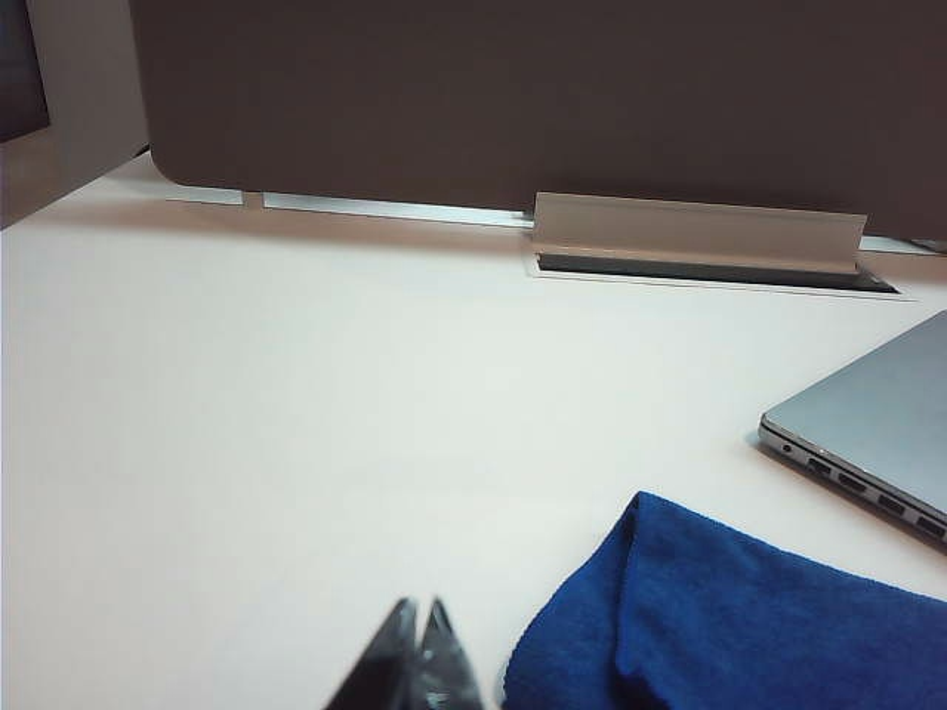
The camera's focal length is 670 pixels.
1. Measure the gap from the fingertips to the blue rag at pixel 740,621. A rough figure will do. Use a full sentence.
Right now, the blue rag at pixel 740,621 is 24 cm from the gripper tips.
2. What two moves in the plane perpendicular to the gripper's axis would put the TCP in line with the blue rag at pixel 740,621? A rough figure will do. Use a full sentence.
To center the blue rag at pixel 740,621 on the tool axis, the gripper moves 12 cm to the right and 16 cm down.
